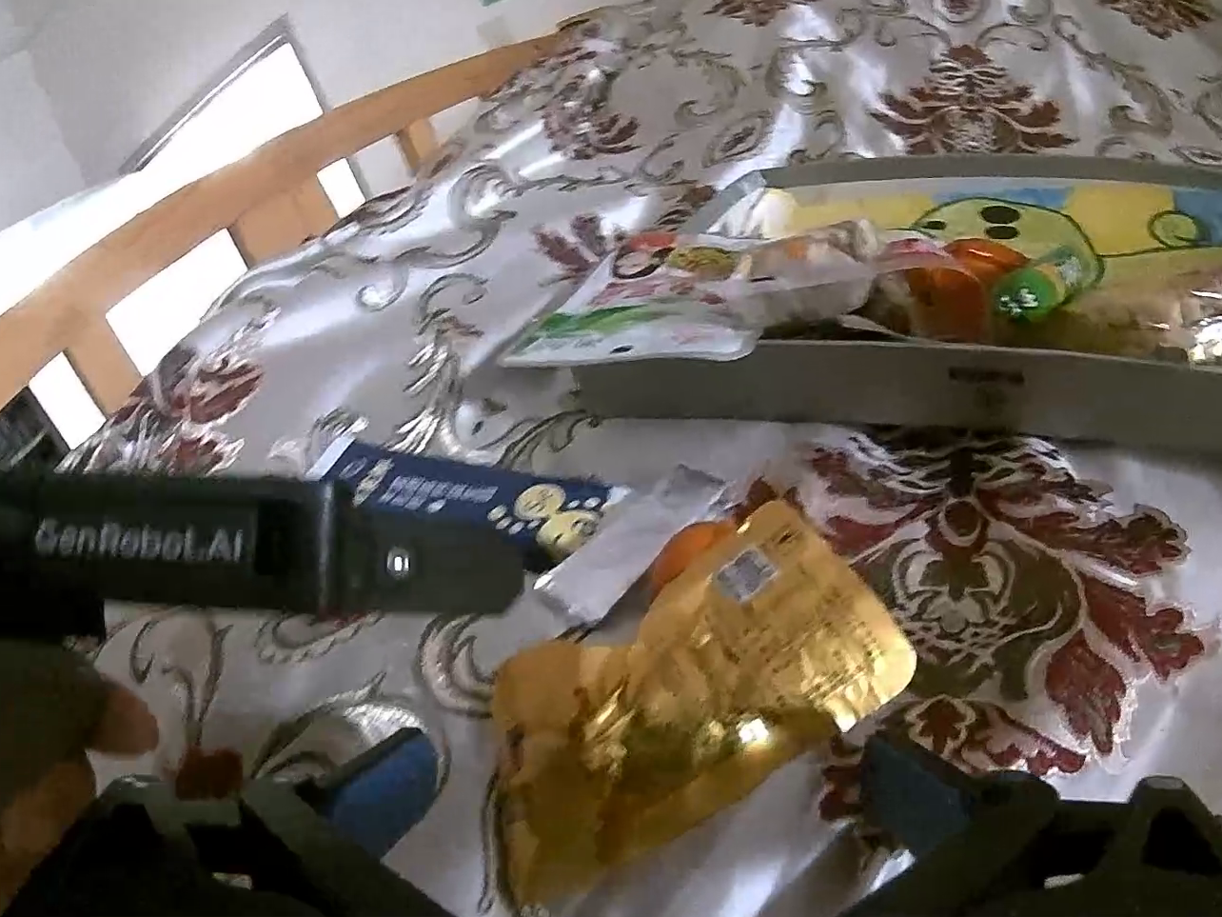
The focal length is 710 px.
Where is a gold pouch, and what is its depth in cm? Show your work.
Position in the image: (686, 696)
Edge pixels: (497, 806), (865, 582)
Apparent size = √((865 − 497)² + (806 − 582)²) = 431 px
Real size ≈ 10.0 cm
Distance from the camera = focal length × real size ÷ apparent size = 710 × 10.0 ÷ 431 = 16.5 cm
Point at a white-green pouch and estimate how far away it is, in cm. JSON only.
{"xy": [639, 323], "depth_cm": 25.6}
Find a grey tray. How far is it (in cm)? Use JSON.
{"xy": [972, 388], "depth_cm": 20.4}
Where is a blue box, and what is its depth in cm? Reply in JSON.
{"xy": [485, 503], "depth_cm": 24.4}
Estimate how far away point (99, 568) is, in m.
0.09
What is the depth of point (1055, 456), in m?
0.20
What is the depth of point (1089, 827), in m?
0.07
